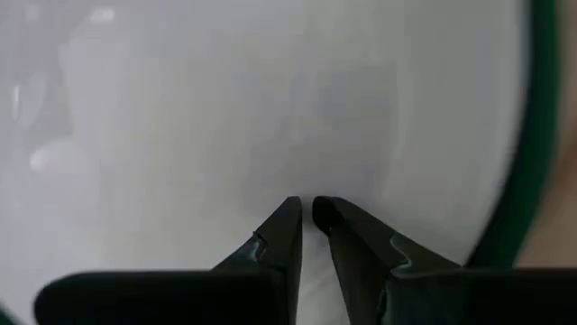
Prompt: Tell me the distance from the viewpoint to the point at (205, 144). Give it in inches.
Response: Around 4.5 inches

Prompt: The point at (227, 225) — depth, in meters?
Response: Around 0.118 meters

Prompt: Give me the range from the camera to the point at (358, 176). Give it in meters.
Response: Around 0.103 meters

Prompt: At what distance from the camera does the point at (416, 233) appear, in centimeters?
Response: Around 10.1 centimeters

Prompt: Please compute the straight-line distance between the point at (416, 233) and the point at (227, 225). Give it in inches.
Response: Around 2.8 inches

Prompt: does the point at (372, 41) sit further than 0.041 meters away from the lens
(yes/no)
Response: Yes

